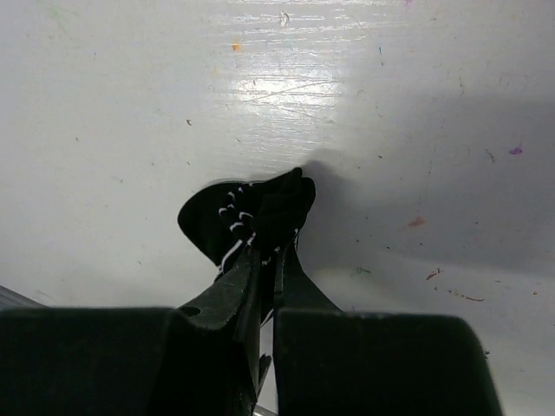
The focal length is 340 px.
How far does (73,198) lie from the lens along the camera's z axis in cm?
23.6

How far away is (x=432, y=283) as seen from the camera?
14.5 centimetres

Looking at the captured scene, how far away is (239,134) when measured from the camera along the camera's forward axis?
0.142 metres

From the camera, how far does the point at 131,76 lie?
149 mm

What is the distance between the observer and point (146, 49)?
137mm

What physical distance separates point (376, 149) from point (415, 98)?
0.022 m

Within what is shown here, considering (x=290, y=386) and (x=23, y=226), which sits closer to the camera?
(x=290, y=386)

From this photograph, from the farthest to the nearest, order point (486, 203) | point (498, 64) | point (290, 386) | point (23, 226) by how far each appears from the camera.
point (23, 226) > point (486, 203) > point (498, 64) > point (290, 386)

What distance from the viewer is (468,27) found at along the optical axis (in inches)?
3.51

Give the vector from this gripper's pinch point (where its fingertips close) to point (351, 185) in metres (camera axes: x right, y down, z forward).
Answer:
(0.032, -0.026, -0.016)

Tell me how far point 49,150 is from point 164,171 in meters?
0.094

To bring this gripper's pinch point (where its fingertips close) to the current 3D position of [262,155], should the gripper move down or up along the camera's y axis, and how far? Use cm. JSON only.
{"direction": "up", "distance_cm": 4.0}

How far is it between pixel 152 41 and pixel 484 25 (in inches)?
4.54

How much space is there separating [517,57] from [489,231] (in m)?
0.059

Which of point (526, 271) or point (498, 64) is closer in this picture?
point (498, 64)

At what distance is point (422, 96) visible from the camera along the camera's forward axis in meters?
0.104

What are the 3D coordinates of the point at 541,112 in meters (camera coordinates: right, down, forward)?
(0.071, -0.026, 0.093)

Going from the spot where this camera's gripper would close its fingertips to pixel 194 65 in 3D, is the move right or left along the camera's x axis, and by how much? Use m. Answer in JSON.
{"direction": "left", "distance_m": 0.030}

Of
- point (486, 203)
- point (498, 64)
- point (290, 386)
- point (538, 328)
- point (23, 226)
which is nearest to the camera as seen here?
point (290, 386)

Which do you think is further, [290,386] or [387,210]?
[387,210]

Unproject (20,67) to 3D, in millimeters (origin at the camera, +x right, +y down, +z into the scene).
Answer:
(-139, -73, 177)

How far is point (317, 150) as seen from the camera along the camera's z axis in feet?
0.429

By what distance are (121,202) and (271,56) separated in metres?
0.145

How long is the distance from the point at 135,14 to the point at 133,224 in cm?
13.4

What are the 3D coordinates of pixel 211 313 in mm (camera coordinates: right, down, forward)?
(-16, 23, 73)

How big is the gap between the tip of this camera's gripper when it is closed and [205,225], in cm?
4.5

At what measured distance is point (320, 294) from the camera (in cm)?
8.8
